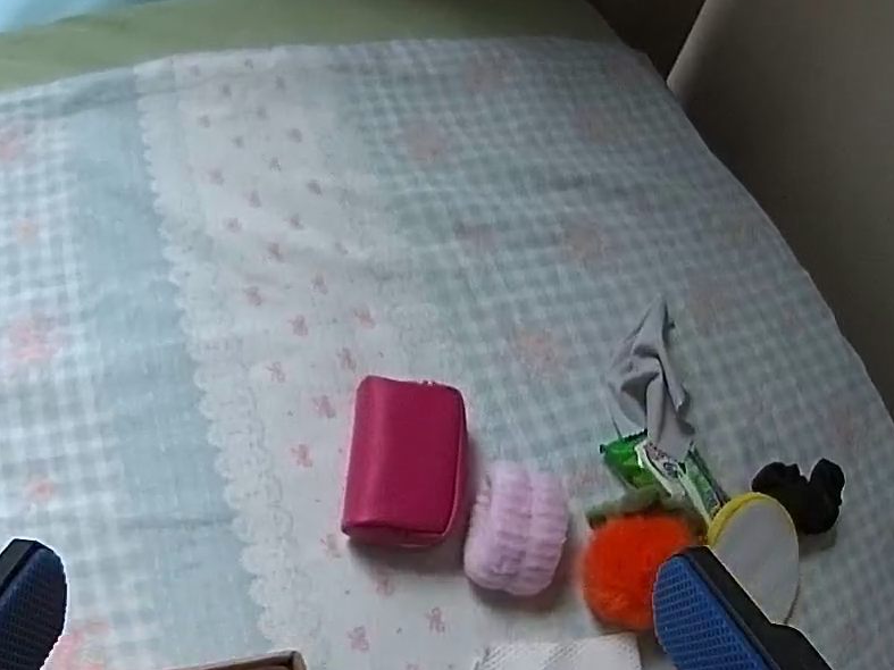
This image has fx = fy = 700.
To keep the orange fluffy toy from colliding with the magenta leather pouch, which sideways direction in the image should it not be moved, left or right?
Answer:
left
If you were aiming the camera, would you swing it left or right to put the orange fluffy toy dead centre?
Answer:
right
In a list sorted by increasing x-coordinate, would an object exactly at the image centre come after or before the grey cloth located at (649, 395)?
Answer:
before
